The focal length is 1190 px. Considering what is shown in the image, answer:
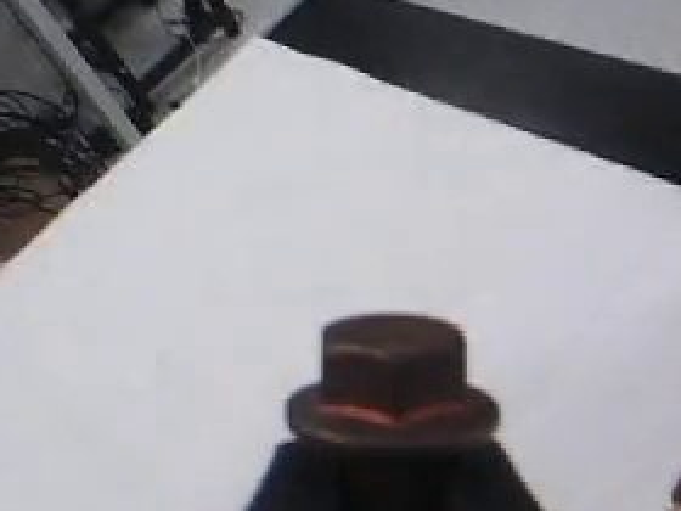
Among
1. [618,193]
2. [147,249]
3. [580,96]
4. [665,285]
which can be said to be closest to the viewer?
[665,285]

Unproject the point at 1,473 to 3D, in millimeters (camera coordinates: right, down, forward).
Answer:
(-196, 125, 708)

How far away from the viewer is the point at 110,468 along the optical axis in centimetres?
67.1

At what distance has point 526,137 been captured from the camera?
2.286ft

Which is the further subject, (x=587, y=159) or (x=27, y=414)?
(x=27, y=414)

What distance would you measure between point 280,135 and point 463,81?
13.3 cm

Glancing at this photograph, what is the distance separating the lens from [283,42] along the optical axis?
884mm

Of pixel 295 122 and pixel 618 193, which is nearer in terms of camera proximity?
pixel 618 193

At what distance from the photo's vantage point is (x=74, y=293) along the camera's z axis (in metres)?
0.79

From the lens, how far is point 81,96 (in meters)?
2.15

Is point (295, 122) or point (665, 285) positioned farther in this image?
point (295, 122)

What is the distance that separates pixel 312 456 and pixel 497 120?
0.62 m

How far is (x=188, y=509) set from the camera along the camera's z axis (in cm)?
62.6

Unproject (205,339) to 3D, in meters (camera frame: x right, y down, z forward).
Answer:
(-0.079, 0.049, 0.706)

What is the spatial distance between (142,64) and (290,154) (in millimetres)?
1701

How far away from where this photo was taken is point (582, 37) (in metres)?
1.87

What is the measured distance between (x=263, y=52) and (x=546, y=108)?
26.3 cm

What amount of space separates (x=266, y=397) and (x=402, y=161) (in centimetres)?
17.5

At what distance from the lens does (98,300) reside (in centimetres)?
77.5

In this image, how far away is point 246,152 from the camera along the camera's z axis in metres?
0.81

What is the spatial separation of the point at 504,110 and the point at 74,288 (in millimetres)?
306

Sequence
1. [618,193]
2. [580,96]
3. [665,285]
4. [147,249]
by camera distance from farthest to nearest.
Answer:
[147,249] → [580,96] → [618,193] → [665,285]

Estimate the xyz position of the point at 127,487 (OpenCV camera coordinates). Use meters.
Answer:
(-0.114, 0.125, 0.656)
